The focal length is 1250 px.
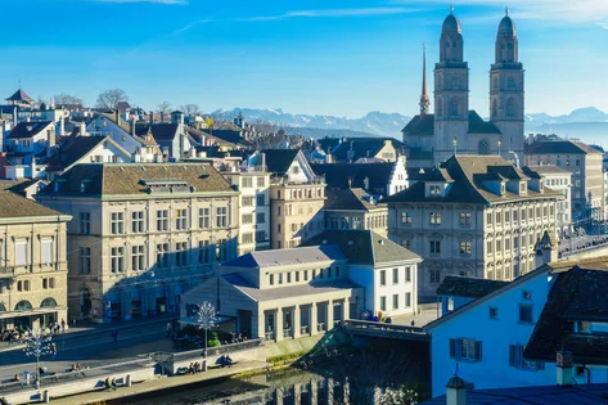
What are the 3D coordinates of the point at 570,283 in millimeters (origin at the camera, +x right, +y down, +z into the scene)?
(9927, 3021, 46745)

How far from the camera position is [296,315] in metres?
76.3

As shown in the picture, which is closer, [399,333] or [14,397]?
[14,397]

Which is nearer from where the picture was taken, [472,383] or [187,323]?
[472,383]

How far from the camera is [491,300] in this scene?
1963 inches

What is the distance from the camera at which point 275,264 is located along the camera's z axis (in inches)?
3044

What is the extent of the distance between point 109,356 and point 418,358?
1767 cm

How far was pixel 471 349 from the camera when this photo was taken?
50.6 metres

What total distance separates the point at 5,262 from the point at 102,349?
948cm

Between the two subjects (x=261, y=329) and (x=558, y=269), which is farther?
(x=261, y=329)

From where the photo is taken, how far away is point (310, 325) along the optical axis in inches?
3057

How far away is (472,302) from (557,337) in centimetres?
692

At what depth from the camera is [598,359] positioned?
138 feet

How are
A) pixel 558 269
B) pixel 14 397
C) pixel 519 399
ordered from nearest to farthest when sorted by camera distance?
1. pixel 519 399
2. pixel 558 269
3. pixel 14 397

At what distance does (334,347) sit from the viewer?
7649 cm

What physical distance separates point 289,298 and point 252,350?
17.2 feet

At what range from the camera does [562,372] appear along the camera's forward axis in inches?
1376

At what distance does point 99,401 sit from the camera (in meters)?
59.6

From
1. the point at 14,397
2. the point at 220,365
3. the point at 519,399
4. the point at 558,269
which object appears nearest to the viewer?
the point at 519,399

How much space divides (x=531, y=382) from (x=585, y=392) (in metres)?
14.8

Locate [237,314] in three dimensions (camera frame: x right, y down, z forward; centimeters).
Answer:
(-400, 668, 7491)

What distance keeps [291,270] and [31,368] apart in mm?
19971

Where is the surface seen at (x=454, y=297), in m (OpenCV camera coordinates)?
(7.64, 4.83, 63.63)
